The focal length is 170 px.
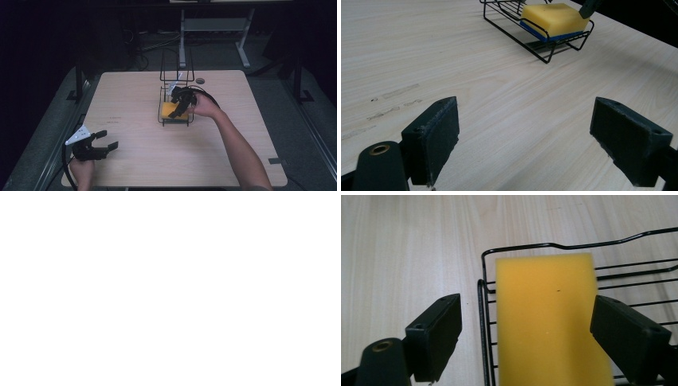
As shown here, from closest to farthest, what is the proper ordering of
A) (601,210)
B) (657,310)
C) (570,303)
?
(570,303) < (657,310) < (601,210)

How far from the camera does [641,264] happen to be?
7.36 inches

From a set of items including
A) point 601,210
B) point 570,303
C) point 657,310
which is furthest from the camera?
point 601,210

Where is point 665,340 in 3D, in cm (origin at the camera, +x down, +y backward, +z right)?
(1.7, -5.6, 5.1)

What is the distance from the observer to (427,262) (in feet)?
0.659

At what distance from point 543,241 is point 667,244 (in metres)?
0.138

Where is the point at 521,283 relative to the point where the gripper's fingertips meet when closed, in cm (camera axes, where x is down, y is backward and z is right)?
(-1.2, -0.9, 0.0)

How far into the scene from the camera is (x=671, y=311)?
17.3cm

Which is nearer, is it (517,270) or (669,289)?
(517,270)

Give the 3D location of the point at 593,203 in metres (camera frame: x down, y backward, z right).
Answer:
(-0.105, -0.209, 0.102)

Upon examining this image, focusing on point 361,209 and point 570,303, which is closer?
point 570,303

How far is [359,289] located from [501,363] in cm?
19.4

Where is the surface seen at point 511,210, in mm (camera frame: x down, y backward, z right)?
(-98, -212, 3)

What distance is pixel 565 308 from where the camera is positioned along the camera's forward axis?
11.5cm

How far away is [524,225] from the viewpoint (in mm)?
206

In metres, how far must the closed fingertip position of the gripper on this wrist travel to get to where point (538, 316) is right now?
0.015

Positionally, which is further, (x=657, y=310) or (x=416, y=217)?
(x=416, y=217)

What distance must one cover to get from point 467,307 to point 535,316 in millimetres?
94

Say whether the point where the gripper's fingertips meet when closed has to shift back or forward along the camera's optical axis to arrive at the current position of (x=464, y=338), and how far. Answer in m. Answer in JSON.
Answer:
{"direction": "forward", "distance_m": 0.066}

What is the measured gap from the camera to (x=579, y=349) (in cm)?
10.9

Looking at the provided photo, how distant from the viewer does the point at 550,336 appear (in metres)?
0.111

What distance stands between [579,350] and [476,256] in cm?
14.5

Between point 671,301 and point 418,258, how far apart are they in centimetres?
28.0

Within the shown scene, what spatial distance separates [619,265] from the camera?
0.188 meters

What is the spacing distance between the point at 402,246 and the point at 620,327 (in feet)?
0.762

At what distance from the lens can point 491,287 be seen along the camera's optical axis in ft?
0.621

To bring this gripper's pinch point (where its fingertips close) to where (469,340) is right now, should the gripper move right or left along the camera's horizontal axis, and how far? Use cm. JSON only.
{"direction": "left", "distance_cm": 5.0}
